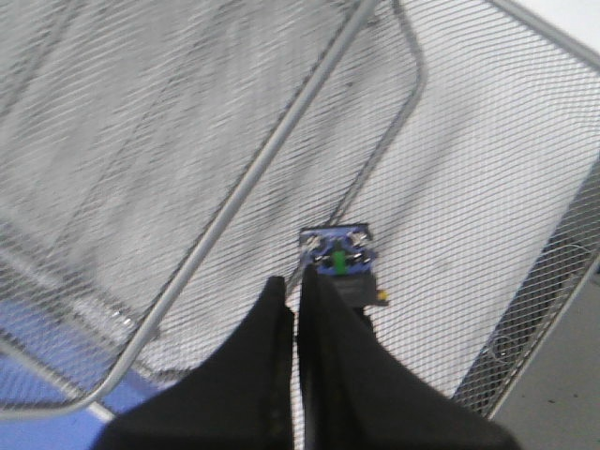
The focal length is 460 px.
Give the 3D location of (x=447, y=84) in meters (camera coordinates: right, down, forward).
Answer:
(0.105, -0.085, 0.330)

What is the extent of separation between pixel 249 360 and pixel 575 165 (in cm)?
31.8

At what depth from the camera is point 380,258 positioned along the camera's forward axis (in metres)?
0.325

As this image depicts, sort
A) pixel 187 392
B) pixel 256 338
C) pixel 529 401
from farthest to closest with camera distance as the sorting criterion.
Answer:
pixel 529 401
pixel 256 338
pixel 187 392

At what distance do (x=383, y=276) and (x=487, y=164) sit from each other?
0.351ft

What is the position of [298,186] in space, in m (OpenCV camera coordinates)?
(-0.002, -0.013, 0.329)

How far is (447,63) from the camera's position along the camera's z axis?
331 mm

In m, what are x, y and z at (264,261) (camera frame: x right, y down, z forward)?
(-0.026, 0.041, 0.328)

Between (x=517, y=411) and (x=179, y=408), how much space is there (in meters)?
0.324

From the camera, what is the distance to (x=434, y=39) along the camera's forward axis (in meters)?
0.333

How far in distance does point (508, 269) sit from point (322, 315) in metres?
0.260

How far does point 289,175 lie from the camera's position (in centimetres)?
32.9

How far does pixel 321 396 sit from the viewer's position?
0.272ft

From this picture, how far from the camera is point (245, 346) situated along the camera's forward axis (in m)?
0.085

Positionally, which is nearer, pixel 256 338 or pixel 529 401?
pixel 256 338

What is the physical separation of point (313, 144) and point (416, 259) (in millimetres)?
109

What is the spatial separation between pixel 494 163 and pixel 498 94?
0.050 meters

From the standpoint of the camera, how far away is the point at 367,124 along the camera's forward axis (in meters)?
0.330

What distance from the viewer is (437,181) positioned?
325 mm

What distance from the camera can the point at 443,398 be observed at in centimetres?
6.7

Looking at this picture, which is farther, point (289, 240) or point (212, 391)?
point (289, 240)

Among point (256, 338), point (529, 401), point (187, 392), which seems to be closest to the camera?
point (187, 392)

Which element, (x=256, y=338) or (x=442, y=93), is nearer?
(x=256, y=338)
